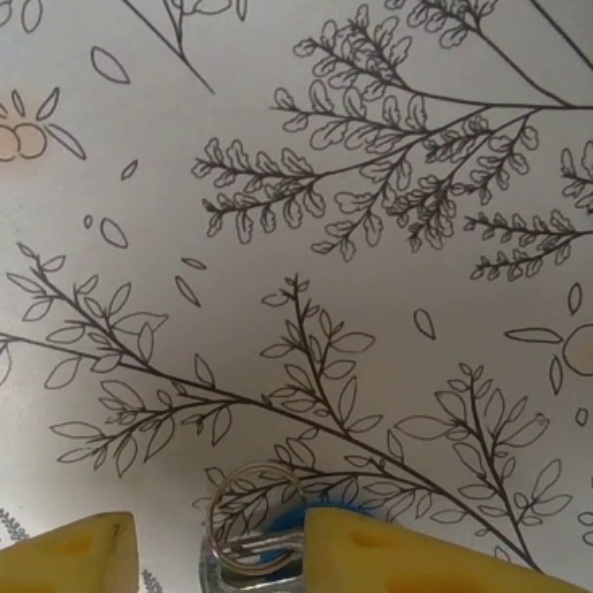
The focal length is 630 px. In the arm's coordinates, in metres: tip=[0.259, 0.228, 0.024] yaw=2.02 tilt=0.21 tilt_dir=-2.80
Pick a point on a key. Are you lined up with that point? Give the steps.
Key: pixel (281, 525)
Where the gripper would land: (218, 492)
Gap right in the image ~ 0.010 m
Gap up in the image ~ -0.006 m
Image right, in the arm's axes = (cos(yaw), sin(yaw)) = (cos(2.02), sin(2.02)) = (-0.434, 0.901)
Image up, in the arm's axes = (-sin(yaw), cos(yaw)) = (-0.901, -0.434)
Move = gap right * image right + gap up * image up = 0.010 * (-0.434, 0.901) + (-0.006) * (-0.901, -0.434) = (0.001, 0.012) m
Goal = tip + move = (0.259, 0.228) + (0.001, 0.012) = (0.260, 0.240) m
Distance to move = sqrt(0.001**2 + 0.012**2) = 0.012 m
Lined up (within 0.02 m)? 0.012 < 0.02, so yes
